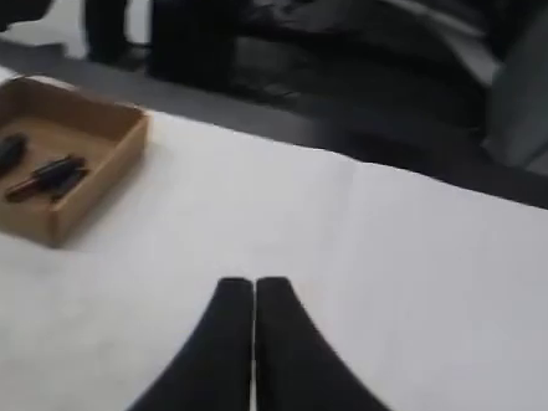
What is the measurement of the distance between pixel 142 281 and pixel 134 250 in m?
0.034

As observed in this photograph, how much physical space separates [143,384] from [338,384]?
36.0 cm

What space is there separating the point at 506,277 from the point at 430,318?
9.5 centimetres

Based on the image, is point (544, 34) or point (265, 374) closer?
point (265, 374)

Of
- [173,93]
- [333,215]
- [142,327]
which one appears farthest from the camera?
[173,93]

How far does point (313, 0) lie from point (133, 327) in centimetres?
238.0

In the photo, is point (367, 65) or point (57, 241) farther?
point (367, 65)

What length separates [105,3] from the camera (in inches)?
67.06

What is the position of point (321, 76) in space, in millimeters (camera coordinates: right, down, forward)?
(173, -473, 2202)

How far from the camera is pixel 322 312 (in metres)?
0.485

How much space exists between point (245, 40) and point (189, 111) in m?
1.730

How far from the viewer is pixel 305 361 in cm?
8.7

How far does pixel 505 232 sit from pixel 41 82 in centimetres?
47.4

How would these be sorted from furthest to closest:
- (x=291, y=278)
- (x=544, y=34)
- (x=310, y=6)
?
(x=310, y=6), (x=544, y=34), (x=291, y=278)

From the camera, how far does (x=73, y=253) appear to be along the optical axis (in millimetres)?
490

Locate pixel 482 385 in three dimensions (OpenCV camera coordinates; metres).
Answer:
(0.150, 0.128, 0.458)

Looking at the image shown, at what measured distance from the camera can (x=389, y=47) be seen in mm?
2270

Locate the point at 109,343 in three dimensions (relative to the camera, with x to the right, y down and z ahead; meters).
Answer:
(-0.115, 0.096, 0.435)

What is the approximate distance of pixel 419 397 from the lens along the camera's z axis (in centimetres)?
44.2

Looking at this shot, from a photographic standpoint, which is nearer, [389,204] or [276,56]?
[389,204]

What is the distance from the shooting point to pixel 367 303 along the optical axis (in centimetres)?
49.8

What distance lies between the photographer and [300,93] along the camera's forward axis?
2097 mm

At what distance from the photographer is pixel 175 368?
0.280ft
